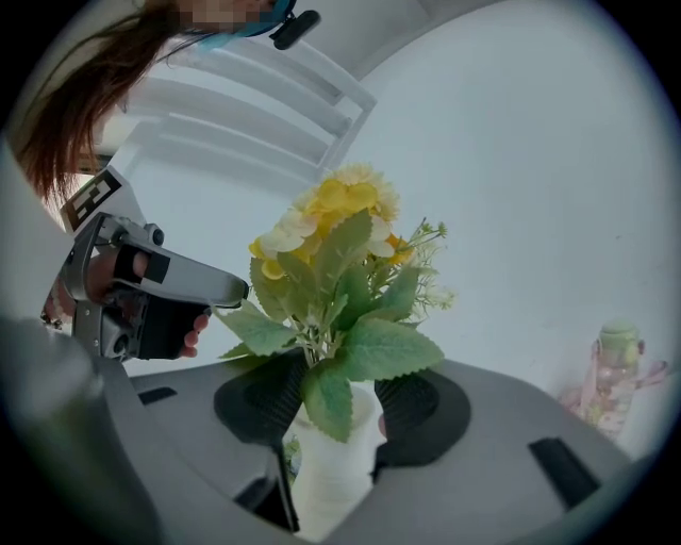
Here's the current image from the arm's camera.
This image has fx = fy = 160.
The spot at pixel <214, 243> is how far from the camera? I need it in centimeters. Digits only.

51.9

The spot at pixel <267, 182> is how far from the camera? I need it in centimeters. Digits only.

71.8

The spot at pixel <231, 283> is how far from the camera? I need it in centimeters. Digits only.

11.0

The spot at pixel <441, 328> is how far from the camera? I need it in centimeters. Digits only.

34.5

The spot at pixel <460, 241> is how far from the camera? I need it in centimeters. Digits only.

33.6

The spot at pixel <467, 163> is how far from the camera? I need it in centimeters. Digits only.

31.8

